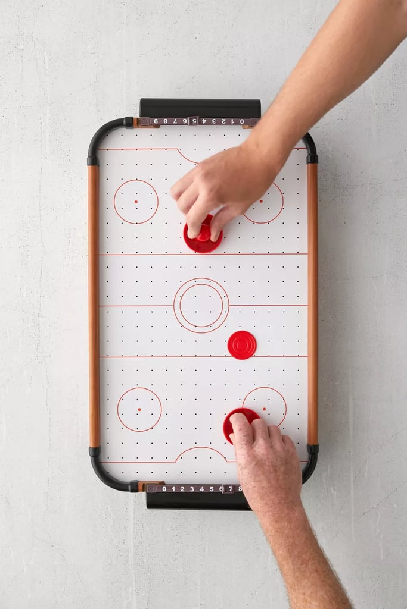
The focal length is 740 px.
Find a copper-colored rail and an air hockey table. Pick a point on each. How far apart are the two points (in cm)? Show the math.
Copper-colored rail: at (93, 301), depth ≈ 98.8 cm
Air hockey table: at (197, 308), depth ≈ 99.9 cm
Difference in the image plane ≈ 14.0 cm
Depth difference = 99.9 - 98.8 = 1.1 cm
Distance = √(difference in the image plane² + depth difference²) = √(14.0² + 1.1²) = 14.0 cm
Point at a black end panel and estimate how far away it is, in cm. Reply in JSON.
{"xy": [199, 108], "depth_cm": 98.9}
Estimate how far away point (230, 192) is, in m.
0.901
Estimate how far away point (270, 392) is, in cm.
100.0
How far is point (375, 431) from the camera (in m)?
1.059
